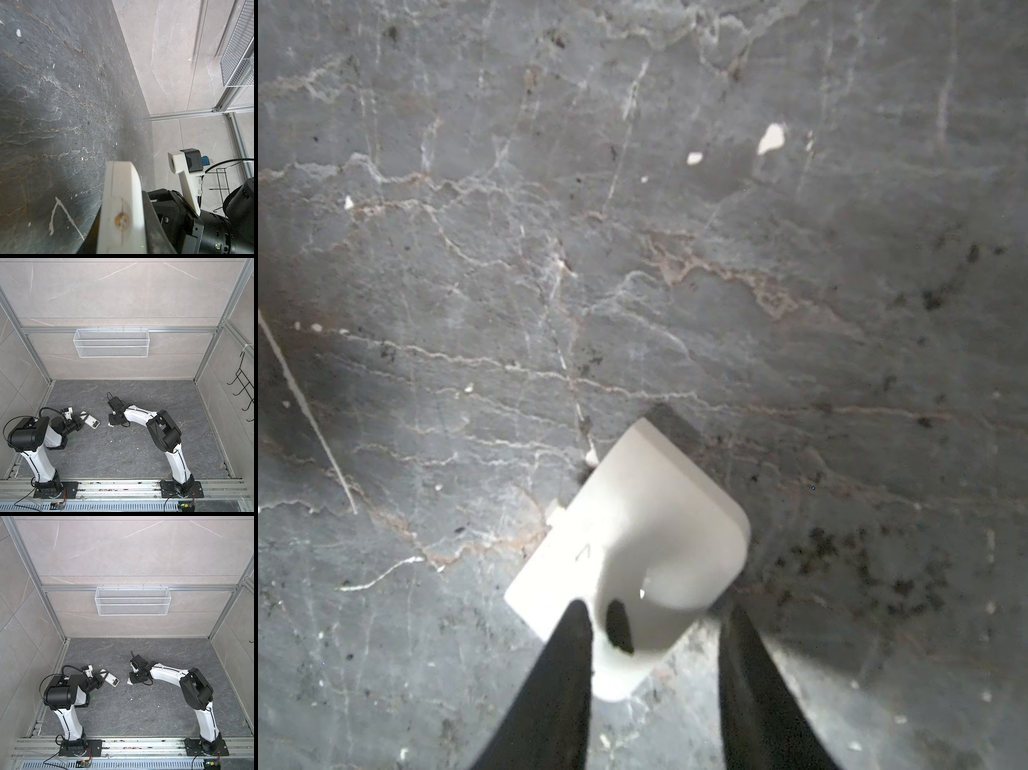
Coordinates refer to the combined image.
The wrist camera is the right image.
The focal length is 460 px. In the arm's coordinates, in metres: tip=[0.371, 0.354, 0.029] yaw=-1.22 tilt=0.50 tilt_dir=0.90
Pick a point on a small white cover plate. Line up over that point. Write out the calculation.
Small white cover plate: pixel (652, 510)
Where the gripper would land: (655, 613)
Offset right in the picture ≈ -0.001 m
Offset up in the picture ≈ 0.021 m
Picture right, in the arm's axes = (cos(yaw), sin(yaw)) = (cos(-1.22), sin(-1.22)) = (0.344, -0.939)
Picture up, in the arm's axes = (-sin(yaw), cos(yaw)) = (0.939, 0.344)
Move = offset right × picture right + offset up × picture up = -0.001 × (0.344, -0.939) + 0.021 × (0.939, 0.344) = (0.019, 0.008) m
New position = tip + move = (0.371, 0.354) + (0.019, 0.008) = (0.390, 0.362) m
Distance to move = √(0.019² + 0.008²) = 0.021 m
Already lined up (within 0.02 m)? 0.021 ≥ 0.02, so no
